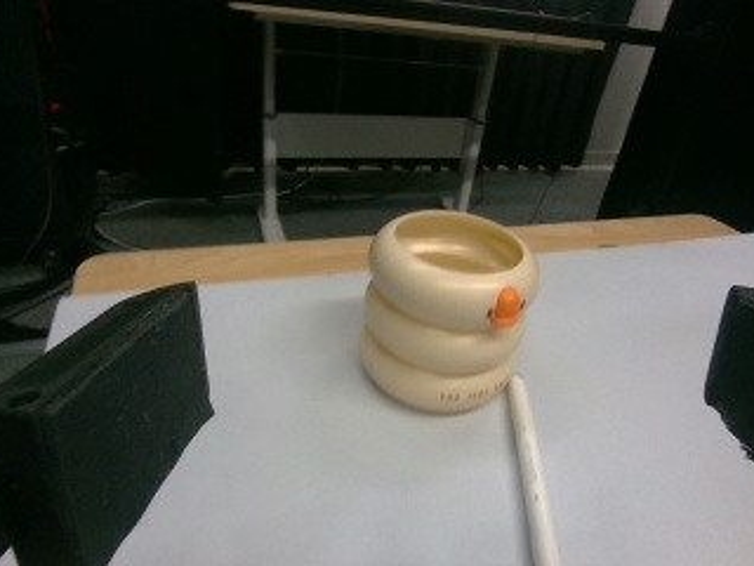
The estimated width of the cream ringed pot @ [467, 338] is 9.1 centimetres.
In real life, the cream ringed pot @ [467, 338] is about 13.0 centimetres long.
